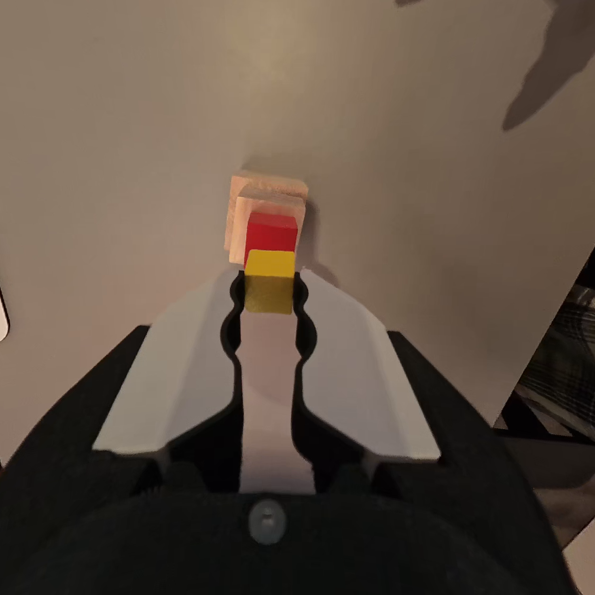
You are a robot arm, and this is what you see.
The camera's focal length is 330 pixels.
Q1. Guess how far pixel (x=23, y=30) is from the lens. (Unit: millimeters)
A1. roughly 203 millimeters

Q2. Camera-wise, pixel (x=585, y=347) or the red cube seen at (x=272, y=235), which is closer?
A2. the red cube seen at (x=272, y=235)

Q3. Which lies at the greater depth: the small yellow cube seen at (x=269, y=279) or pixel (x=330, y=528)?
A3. the small yellow cube seen at (x=269, y=279)

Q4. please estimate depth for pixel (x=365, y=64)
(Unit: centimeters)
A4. roughly 22.8 centimeters

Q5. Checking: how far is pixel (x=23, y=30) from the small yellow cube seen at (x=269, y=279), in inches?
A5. roughly 10.0 inches

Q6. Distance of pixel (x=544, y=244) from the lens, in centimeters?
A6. roughly 29.4 centimeters

